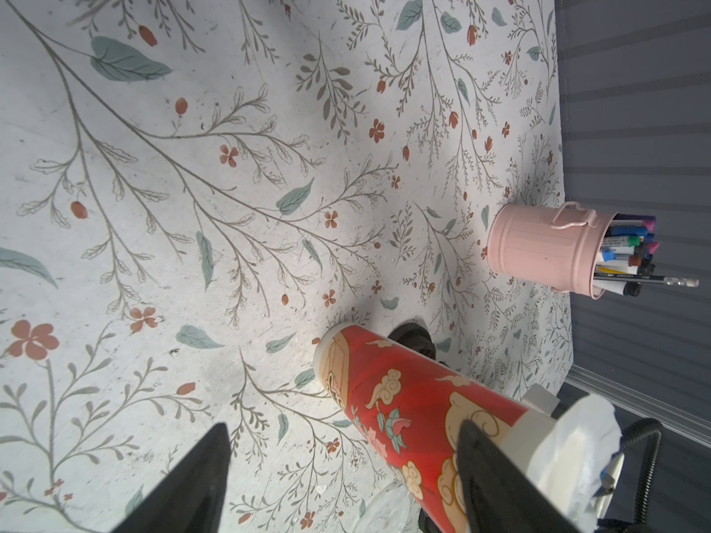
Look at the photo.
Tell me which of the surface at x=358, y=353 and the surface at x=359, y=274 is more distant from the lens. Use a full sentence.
Of the surface at x=358, y=353 and the surface at x=359, y=274, the one sitting further away is the surface at x=359, y=274.
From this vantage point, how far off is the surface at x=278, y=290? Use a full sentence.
The distance from the camera to the surface at x=278, y=290 is 22.4 cm.
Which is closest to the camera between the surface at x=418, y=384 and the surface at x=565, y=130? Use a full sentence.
When the surface at x=418, y=384 and the surface at x=565, y=130 are compared by distance to the camera, the closer is the surface at x=418, y=384.
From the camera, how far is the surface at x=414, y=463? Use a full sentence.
The surface at x=414, y=463 sits 17.1 cm from the camera.
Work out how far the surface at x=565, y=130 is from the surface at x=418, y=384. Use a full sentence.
The distance separating the surface at x=565, y=130 and the surface at x=418, y=384 is roughly 48.3 cm.
